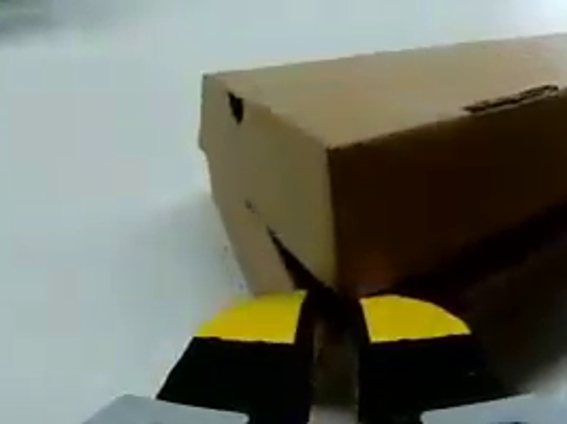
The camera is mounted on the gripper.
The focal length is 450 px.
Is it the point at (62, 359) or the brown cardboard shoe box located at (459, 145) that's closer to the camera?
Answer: The brown cardboard shoe box located at (459, 145).
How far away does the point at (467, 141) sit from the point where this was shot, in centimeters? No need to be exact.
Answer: 11 centimeters.
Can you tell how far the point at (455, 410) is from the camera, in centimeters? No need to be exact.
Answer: 7 centimeters.
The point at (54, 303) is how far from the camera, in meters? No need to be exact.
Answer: 0.23 meters.
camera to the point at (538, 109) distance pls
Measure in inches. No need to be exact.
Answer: 4 inches.
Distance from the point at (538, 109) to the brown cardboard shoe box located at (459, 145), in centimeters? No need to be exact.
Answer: 3 centimeters.
